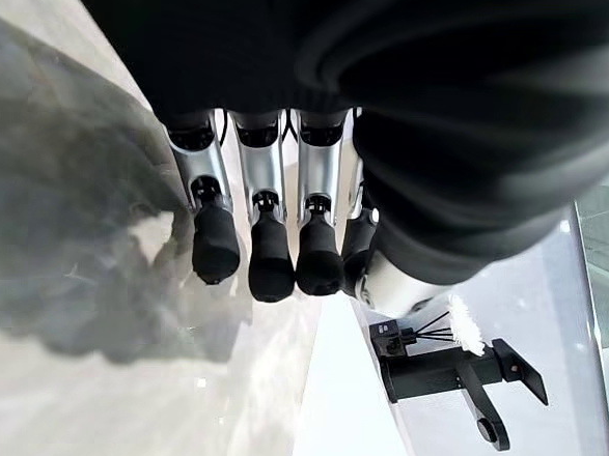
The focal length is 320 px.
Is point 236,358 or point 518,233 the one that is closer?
point 518,233

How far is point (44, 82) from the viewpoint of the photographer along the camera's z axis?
0.293 feet

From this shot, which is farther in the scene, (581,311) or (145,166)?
(581,311)

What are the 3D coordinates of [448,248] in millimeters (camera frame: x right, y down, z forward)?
(31, 4, 70)

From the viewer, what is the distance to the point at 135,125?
0.392 feet

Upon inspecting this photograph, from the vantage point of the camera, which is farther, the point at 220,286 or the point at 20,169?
the point at 220,286

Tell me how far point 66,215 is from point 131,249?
0.069ft

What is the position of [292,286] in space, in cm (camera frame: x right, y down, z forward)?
(-0.5, 2.2, 11.8)

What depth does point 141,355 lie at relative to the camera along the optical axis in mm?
95

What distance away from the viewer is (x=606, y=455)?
56.6 centimetres

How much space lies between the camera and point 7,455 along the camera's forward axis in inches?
2.37

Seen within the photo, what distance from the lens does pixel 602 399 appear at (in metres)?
0.54

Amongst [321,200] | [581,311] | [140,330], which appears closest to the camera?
[140,330]

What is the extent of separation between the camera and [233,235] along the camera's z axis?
11.9 centimetres

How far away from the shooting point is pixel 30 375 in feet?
0.22

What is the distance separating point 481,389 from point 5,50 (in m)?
0.50

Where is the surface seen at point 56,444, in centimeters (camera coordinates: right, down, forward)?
(-5.5, 4.8, 6.9)

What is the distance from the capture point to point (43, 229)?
3.09 inches

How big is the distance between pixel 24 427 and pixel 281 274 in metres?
0.07

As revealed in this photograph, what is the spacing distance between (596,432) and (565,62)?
80.7cm

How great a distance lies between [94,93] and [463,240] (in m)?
0.12

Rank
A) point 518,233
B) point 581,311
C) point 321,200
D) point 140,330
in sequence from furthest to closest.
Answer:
point 581,311 > point 321,200 > point 140,330 > point 518,233
